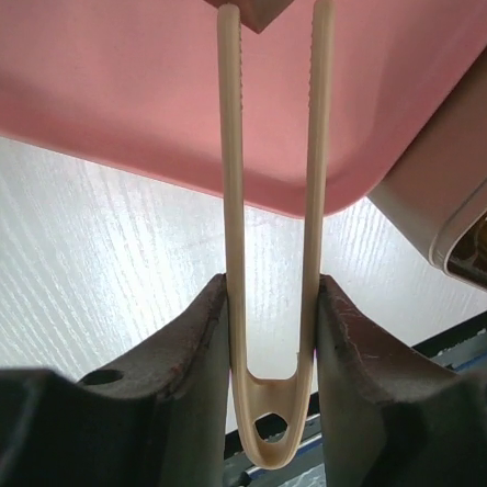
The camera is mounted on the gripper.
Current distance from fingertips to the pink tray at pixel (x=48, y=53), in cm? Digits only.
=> 9.3
